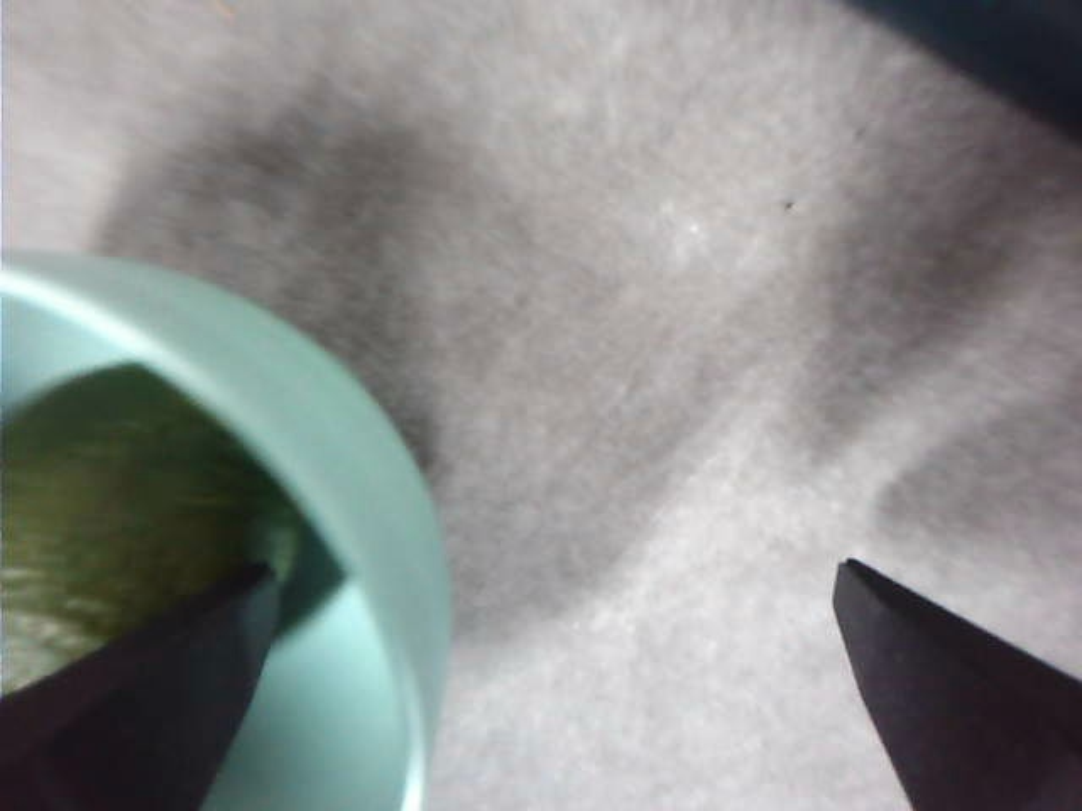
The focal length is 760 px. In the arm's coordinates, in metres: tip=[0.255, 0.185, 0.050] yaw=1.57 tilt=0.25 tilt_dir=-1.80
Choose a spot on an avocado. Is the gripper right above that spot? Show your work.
Avocado: at (102, 541)
Going straight down, the gripper lands at: (592, 513)
Error right in the image ~ -0.061 m
Error up in the image ~ 0.012 m, after correcting for the viewing angle (in raw pixels, the point is below the landing spot)
Image right, in the arm's axes = (cos(yaw), sin(yaw)) = (cos(1.57), sin(1.57)) = (0.001, 1.000)
Image up, in the arm's axes = (-sin(yaw), cos(yaw)) = (-1.000, 0.001)
Move = error right * image right + error up * image up = -0.061 * (0.001, 1.000) + 0.012 * (-1.000, 0.001) = (-0.012, -0.061) m
New position = tip + move = (0.255, 0.185) + (-0.012, -0.061) = (0.243, 0.124) m
Distance to move = sqrt((-0.012)**2 + (-0.061)**2) = 0.062 m
Lined up (within 0.02 m)? 0.062 >= 0.02, so no
